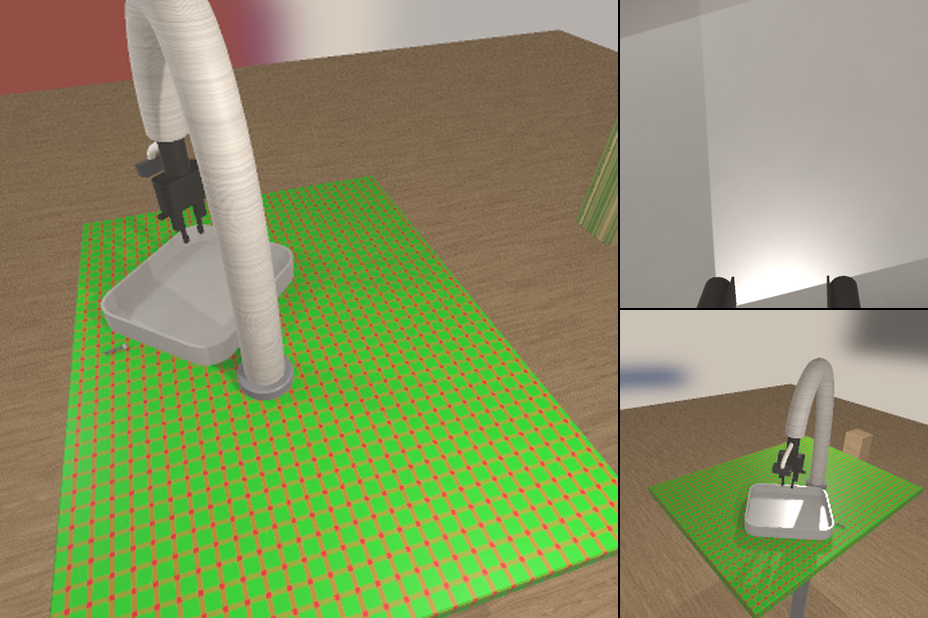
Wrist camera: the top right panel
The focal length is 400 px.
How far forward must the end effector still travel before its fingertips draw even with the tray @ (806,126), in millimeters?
approx. 121 mm
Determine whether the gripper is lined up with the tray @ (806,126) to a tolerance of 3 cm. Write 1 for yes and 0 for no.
1
